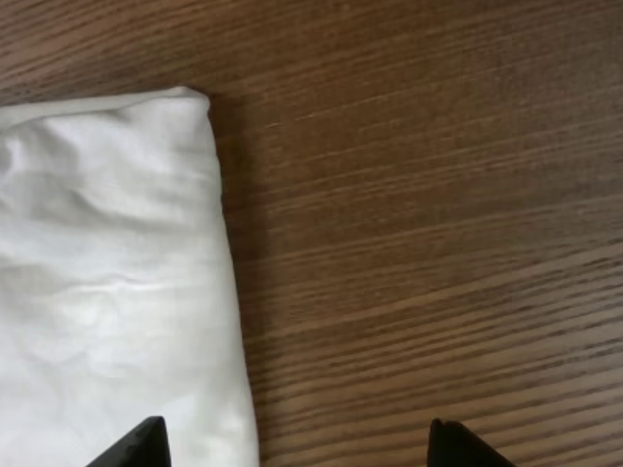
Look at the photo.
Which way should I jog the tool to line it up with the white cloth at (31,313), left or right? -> left
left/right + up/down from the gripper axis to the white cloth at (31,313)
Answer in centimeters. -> 11.4 to the left, then 3.3 down
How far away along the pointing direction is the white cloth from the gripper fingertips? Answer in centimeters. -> 10.2
